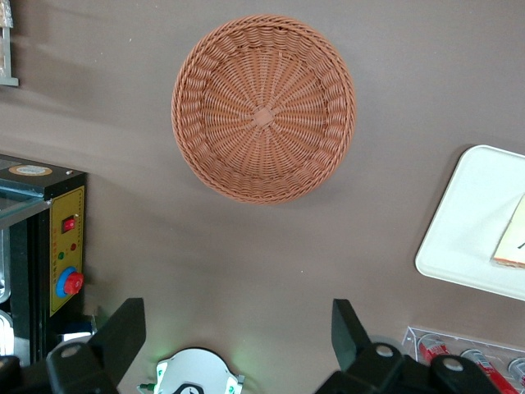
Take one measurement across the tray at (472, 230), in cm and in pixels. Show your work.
True size ~ 27.2 cm
Edge pixels: (468, 286), (502, 150)
Apparent size = sqrt((502 - 468)**2 + (286 - 150)**2) = 140 px
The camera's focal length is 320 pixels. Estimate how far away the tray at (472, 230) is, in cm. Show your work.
Distance from the camera = focal length * true size / apparent size = 320 * 27.2 / 140 = 62.2 cm
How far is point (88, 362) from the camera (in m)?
0.100
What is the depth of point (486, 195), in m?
0.582
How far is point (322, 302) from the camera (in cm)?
66.6
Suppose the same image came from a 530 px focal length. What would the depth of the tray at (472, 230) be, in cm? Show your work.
Distance from the camera = focal length * true size / apparent size = 530 * 27.2 / 140 = 103.0 cm
